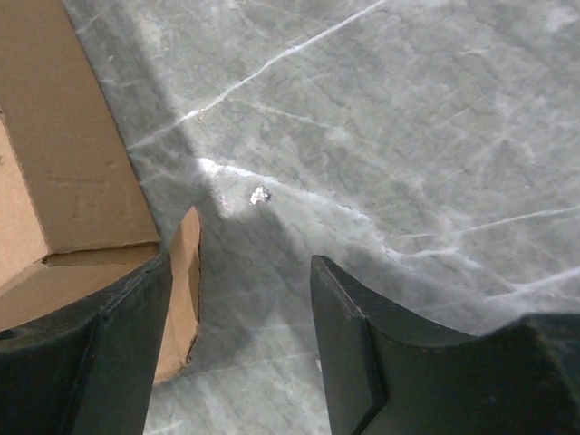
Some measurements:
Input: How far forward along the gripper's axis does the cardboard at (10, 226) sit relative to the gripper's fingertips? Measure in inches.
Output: about 0.4 inches
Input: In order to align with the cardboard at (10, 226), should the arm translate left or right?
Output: left
